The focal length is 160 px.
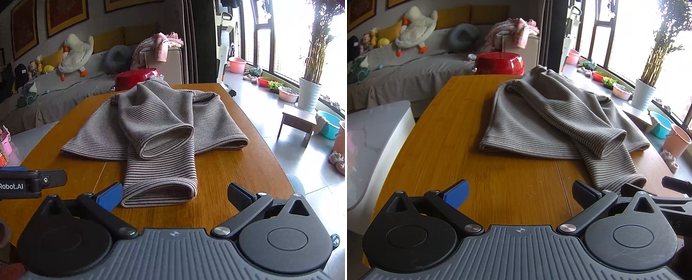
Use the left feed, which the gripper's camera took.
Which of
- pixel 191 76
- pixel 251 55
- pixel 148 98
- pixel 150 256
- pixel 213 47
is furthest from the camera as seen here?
pixel 251 55

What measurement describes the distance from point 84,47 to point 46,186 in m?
1.95

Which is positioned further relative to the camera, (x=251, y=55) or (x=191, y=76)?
(x=251, y=55)

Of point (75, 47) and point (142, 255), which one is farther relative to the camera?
point (75, 47)

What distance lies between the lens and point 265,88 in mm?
2228

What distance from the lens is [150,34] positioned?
4.714 ft

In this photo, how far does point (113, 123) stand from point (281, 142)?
50.57 inches

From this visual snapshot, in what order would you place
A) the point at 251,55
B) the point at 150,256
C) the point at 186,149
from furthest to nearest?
1. the point at 251,55
2. the point at 186,149
3. the point at 150,256

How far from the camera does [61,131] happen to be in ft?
1.18

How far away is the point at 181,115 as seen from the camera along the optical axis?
0.992 ft

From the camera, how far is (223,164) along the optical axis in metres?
0.22

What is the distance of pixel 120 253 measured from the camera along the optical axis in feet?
0.14

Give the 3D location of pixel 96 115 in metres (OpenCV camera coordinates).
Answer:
(-0.190, -0.074, 0.356)

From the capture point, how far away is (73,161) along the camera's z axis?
25.1cm

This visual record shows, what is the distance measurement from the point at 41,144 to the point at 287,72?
10.120 ft

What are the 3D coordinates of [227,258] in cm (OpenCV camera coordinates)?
(1.7, 3.7, 4.1)

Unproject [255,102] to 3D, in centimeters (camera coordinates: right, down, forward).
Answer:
(100.1, -54.3, 175.4)

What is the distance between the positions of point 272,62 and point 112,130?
317.2 cm

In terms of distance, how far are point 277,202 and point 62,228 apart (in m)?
0.12

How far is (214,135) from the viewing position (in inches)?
10.20

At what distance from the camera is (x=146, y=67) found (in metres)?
0.98

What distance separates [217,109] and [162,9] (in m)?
1.75

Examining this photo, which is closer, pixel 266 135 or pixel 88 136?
pixel 88 136
